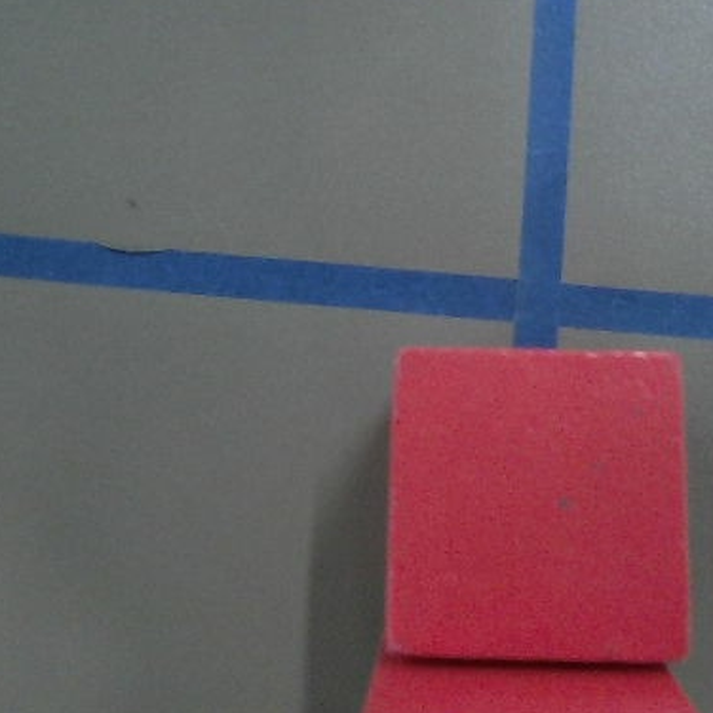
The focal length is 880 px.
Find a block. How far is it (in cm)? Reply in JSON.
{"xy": [540, 461], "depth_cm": 15.0}
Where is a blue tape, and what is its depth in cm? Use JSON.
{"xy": [535, 327], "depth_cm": 20.1}
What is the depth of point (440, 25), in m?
0.212
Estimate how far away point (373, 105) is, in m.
0.210
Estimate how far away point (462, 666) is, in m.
0.147
